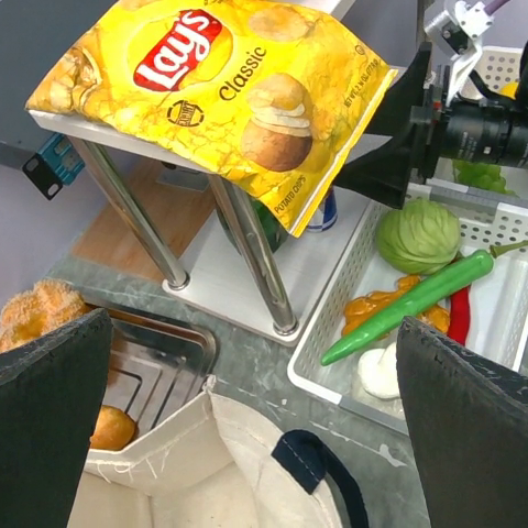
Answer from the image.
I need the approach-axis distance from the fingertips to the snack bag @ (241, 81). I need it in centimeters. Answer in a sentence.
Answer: Counting only the direction the gripper points, the snack bag @ (241, 81) is ahead of the jaw tips by 22.9 centimeters.
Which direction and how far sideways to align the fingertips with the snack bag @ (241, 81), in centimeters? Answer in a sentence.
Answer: The left/right displacement of the snack bag @ (241, 81) relative to the tool tip is 1.9 centimeters left.
